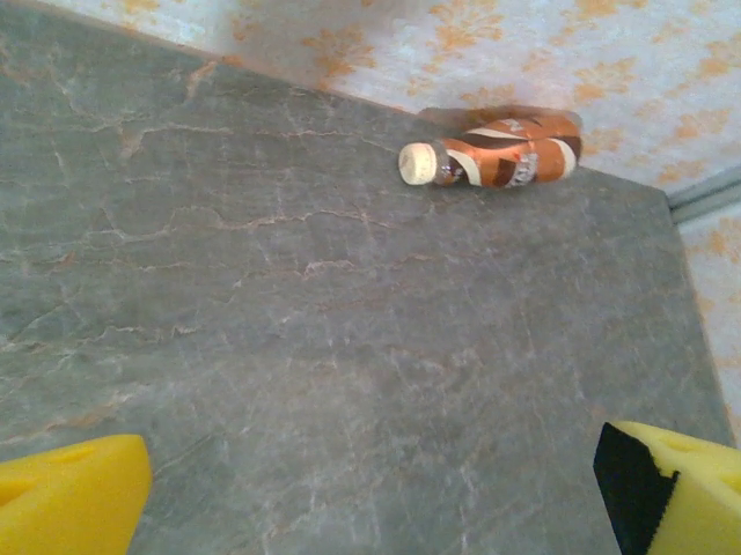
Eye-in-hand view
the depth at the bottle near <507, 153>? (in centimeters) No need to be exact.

approximately 37 cm

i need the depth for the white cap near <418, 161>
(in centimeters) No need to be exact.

approximately 35 cm

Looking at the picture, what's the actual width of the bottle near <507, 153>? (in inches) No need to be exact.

approximately 2 in

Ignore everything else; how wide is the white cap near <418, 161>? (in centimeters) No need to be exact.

approximately 3 cm

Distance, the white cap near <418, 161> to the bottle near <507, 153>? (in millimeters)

approximately 79 mm

